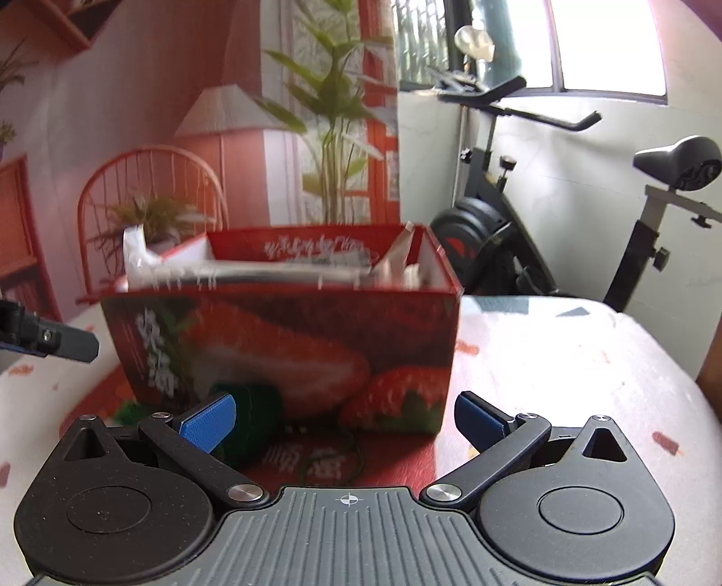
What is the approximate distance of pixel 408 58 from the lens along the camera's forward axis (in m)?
1.28

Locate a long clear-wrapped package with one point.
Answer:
(253, 273)

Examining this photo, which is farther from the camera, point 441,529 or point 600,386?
point 600,386

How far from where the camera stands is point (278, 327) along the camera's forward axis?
0.23 m

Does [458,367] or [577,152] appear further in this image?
[577,152]

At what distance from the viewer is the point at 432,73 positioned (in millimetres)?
857

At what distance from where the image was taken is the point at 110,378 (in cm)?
34.3

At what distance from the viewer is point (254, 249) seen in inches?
17.53

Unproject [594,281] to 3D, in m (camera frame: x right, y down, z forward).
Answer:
(0.811, -0.114, 0.877)

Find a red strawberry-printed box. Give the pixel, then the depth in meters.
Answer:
(316, 343), 0.234 meters

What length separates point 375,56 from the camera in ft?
2.41

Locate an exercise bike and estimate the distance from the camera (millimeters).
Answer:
(506, 217), 897 millimeters

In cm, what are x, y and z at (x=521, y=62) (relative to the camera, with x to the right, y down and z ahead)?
(76.4, -109.7, 99.8)

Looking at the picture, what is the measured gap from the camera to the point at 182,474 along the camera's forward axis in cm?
6.5

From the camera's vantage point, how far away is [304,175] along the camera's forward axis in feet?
2.69

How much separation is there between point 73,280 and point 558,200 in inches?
59.76

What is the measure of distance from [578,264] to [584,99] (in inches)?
22.37

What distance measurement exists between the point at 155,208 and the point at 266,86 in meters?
0.41

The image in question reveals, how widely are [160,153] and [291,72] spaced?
38.5cm

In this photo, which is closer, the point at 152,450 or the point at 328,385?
the point at 152,450
